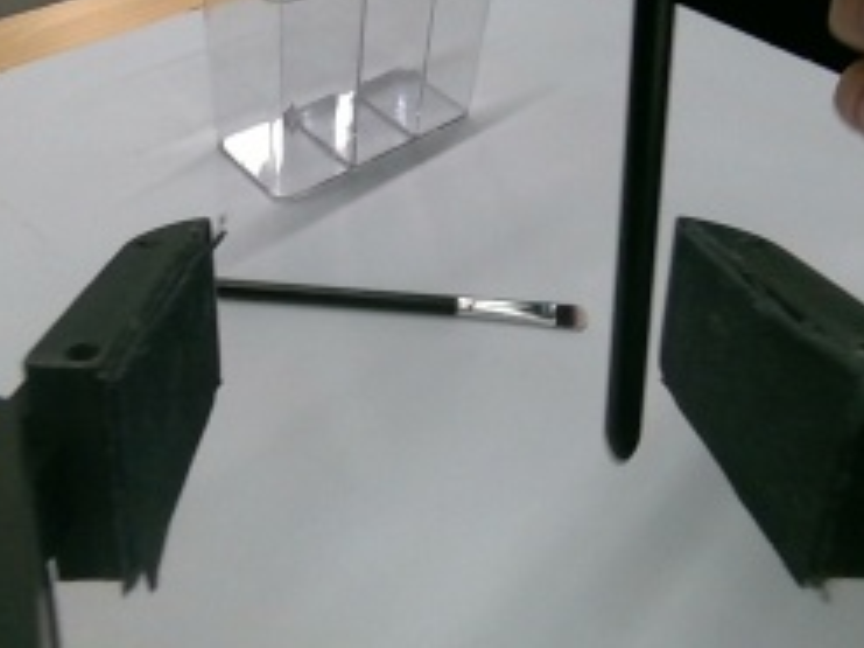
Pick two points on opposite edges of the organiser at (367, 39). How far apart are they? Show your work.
Real size ≈ 13.3 cm
Endpoints: (215, 78), (486, 10)
Size in pixels = √((486 − 215)² + (78 − 10)²) = 279 px
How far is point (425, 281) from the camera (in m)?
0.32
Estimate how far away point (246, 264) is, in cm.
32.3
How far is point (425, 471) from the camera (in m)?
0.26
